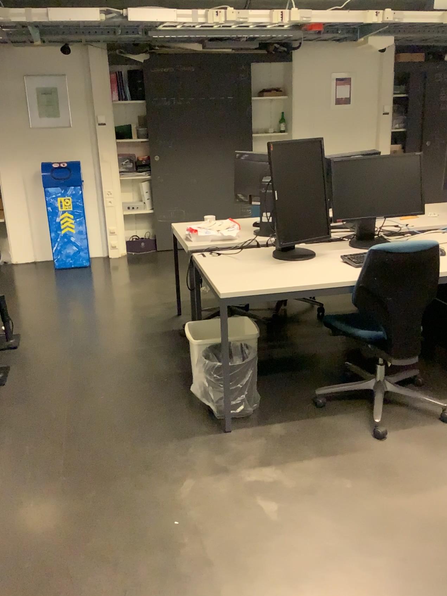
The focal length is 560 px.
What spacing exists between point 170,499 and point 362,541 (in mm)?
774

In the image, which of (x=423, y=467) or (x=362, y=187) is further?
(x=362, y=187)

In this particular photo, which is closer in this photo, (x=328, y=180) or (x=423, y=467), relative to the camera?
(x=423, y=467)

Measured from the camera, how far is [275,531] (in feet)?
6.99

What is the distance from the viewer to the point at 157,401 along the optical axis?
3.11 m

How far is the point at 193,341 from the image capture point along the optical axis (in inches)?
123

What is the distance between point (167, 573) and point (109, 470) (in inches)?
26.7

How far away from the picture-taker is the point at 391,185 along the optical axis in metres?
3.22

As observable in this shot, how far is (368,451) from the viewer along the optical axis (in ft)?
8.49

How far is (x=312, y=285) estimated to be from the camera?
105 inches

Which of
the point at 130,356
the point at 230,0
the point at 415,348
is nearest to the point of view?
the point at 415,348

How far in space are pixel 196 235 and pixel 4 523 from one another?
1.91m

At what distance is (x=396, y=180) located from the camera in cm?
322

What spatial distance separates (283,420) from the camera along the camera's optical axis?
9.51ft

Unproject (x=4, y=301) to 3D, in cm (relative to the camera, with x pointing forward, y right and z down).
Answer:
(438, -171, 3)

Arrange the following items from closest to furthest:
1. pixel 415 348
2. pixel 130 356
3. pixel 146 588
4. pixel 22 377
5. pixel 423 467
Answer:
pixel 146 588 → pixel 423 467 → pixel 415 348 → pixel 22 377 → pixel 130 356

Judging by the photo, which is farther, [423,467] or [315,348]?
[315,348]

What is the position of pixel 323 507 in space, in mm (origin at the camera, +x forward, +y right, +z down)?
(2247, 395, 828)

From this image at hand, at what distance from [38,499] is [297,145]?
2.12 m

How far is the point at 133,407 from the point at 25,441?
22.4 inches

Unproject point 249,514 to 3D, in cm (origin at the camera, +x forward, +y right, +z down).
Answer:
(222, 10, 85)

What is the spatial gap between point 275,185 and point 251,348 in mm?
886

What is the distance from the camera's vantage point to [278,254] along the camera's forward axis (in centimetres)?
307
